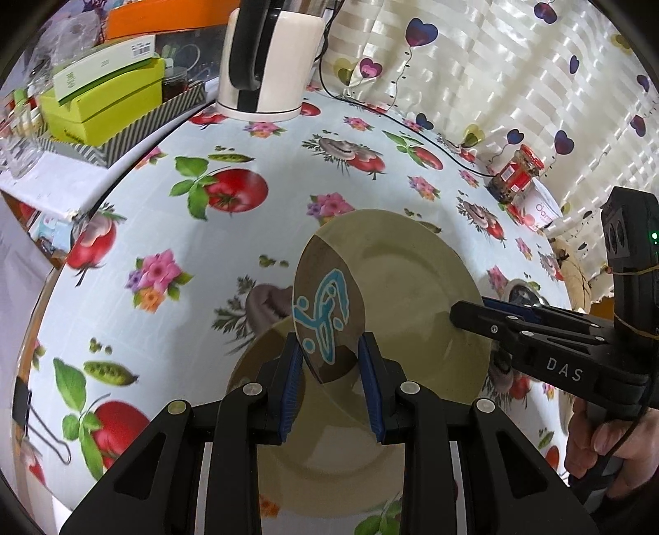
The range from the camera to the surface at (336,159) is 12.2 inches.
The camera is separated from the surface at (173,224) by 7.8 inches.
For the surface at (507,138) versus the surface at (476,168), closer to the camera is the surface at (507,138).
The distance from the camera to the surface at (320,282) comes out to 5.4 inches.
